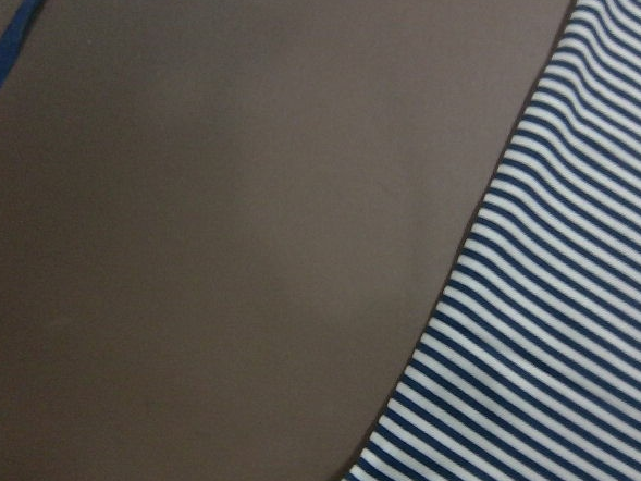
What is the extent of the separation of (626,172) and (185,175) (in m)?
0.16

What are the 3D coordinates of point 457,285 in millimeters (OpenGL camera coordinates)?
(49, -16, -180)

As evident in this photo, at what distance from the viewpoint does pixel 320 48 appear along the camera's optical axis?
0.636 feet

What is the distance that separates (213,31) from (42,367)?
13.8 cm

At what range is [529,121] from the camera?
188 mm

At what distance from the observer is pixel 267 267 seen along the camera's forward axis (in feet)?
0.60

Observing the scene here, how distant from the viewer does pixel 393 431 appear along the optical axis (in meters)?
0.17

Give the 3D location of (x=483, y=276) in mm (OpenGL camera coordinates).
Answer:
(58, -13, -180)

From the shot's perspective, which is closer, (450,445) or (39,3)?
(450,445)

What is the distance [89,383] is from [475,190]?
0.15 m

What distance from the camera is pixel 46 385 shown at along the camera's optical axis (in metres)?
0.18

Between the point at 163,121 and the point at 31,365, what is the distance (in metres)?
0.10

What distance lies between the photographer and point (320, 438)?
174 mm

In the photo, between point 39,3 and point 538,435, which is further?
point 39,3

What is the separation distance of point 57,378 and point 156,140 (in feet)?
0.30

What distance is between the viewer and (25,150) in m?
0.19

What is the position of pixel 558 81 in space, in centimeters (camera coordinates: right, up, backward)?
(9.0, 6.0, -19.0)

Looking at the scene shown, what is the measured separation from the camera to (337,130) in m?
0.19

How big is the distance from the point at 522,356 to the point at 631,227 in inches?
2.47

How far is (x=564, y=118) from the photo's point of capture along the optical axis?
187mm
